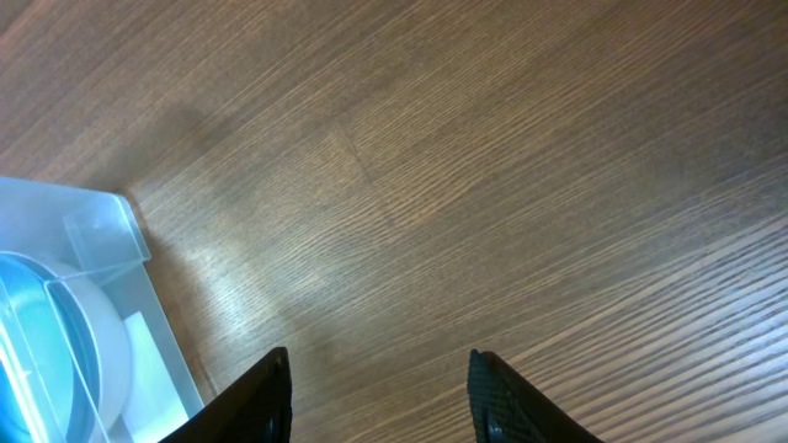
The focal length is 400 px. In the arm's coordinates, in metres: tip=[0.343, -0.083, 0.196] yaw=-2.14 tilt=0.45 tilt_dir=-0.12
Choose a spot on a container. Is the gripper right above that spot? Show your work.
Container: pixel (96, 383)
Spot straight below the gripper: (449, 261)
Error right in the picture ~ -0.259 m
Error up in the picture ~ -0.094 m
Picture right, in the arm's axes = (cos(yaw), sin(yaw)) = (cos(-2.14), sin(-2.14)) = (-0.539, -0.842)
Picture up, in the arm's axes = (-sin(yaw), cos(yaw)) = (0.842, -0.539)
Move = error right * picture right + error up * picture up = -0.259 * (-0.539, -0.842) + (-0.094) * (0.842, -0.539) = (0.060, 0.269) m
Target = tip + move = (0.343, -0.083) + (0.060, 0.269) = (0.403, 0.186) m
Distance to move = sqrt(0.060**2 + 0.269**2) = 0.276 m
Lined up (within 0.02 m)? 0.276 >= 0.02, so no
